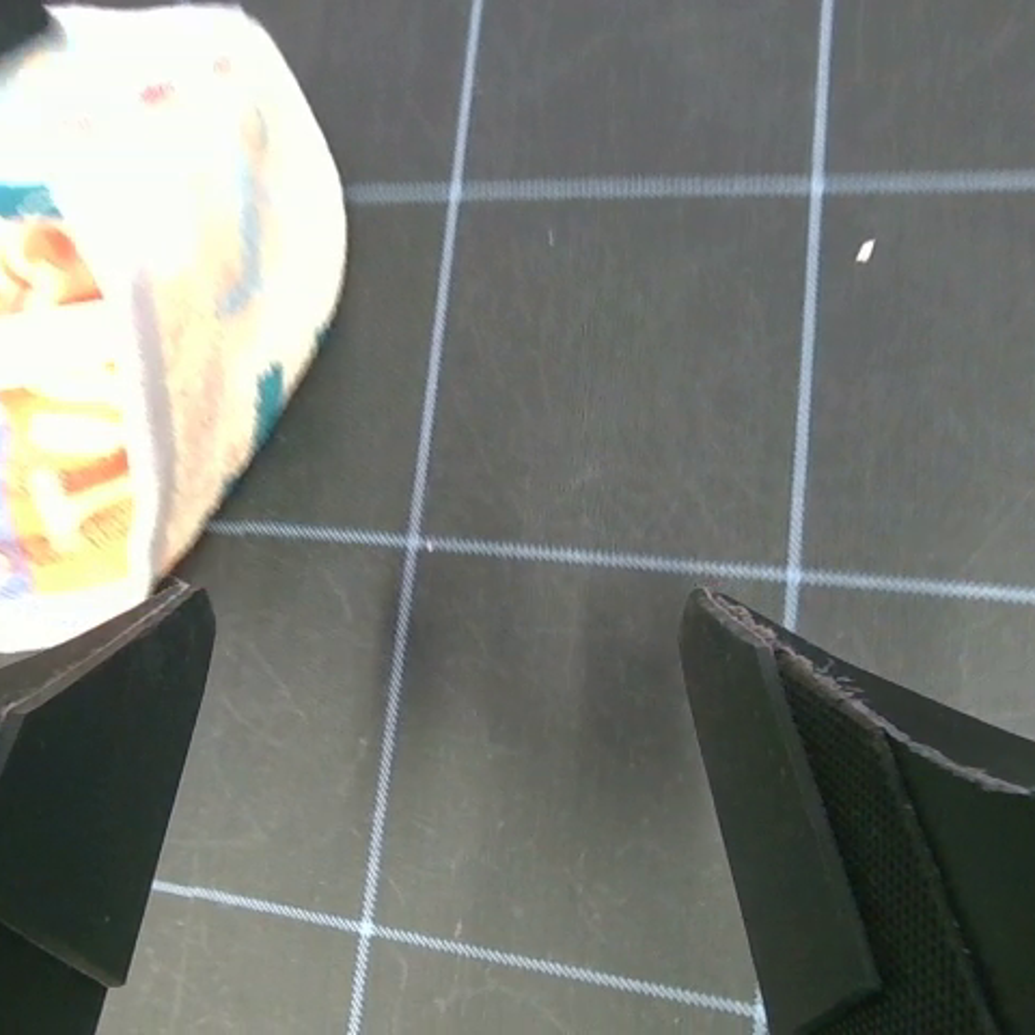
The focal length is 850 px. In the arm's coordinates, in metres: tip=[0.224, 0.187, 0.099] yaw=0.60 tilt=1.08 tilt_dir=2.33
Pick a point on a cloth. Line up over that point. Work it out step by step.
Cloth: at (113, 216)
Spot straight below the gripper: (536, 639)
Error right in the image ≈ -0.069 m
Error up in the image ≈ 0.083 m
Image right, in the arm's axes = (cos(yaw), sin(yaw)) = (cos(0.60), sin(0.60)) = (0.825, 0.565)
Image up, in the arm's axes = (-sin(yaw), cos(yaw)) = (-0.565, 0.825)
Move = error right × image right + error up × image up = -0.069 × (0.825, 0.565) + 0.083 × (-0.565, 0.825) = (-0.104, 0.029) m
Target = tip + move = (0.224, 0.187) + (-0.104, 0.029) = (0.120, 0.216) m
Length of the move = √((-0.104)² + 0.029²) = 0.108 m
Lined up to begin with (within 0.02 m)? 0.108 ≥ 0.02, so no
